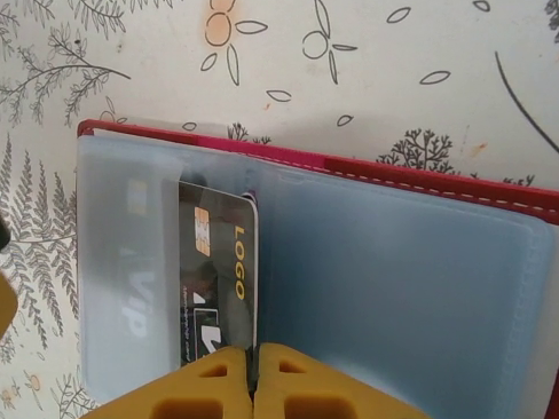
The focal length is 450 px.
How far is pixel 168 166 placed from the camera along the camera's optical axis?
0.411 feet

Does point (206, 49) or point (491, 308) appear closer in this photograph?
point (491, 308)

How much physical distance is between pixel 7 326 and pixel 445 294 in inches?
4.20

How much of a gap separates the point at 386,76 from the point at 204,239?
55mm

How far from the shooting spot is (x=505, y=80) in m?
0.086

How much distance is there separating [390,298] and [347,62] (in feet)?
0.175

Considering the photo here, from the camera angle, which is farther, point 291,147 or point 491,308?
point 291,147

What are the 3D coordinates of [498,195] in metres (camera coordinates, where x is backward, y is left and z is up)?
(-0.087, -0.041, 0.003)

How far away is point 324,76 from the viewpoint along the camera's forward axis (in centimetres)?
10.7

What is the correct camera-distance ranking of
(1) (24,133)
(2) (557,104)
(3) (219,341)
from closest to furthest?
(2) (557,104) → (3) (219,341) → (1) (24,133)

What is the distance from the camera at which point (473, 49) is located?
88mm

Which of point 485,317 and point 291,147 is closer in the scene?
point 485,317

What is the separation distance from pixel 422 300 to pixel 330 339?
25mm

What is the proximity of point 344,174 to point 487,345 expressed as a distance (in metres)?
0.045

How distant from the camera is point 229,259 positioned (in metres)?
0.099

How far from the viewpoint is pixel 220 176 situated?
119 millimetres

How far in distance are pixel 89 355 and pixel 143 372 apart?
3.2 cm

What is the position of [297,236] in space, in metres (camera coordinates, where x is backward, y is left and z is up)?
(-0.109, -0.004, -0.006)

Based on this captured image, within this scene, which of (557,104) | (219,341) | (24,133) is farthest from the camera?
(24,133)

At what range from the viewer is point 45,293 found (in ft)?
0.655

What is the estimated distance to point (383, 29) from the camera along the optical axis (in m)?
0.097

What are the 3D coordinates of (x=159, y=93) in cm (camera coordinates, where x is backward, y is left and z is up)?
(-13.9, 3.8, 3.6)

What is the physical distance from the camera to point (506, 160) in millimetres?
88
